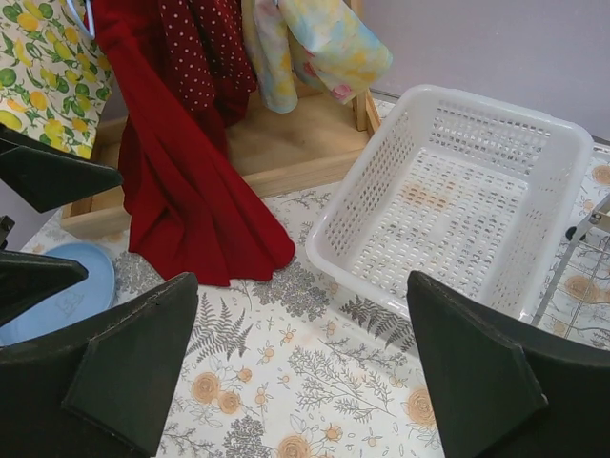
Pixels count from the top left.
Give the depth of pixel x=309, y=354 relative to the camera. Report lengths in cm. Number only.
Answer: 51.3
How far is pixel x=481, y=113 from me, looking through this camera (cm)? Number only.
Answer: 55.3
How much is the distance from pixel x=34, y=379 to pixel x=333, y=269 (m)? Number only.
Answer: 0.401
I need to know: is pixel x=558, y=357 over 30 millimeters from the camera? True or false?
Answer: True.
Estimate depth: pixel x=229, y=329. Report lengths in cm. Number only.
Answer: 54.8
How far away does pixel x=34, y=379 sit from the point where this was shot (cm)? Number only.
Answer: 6.1
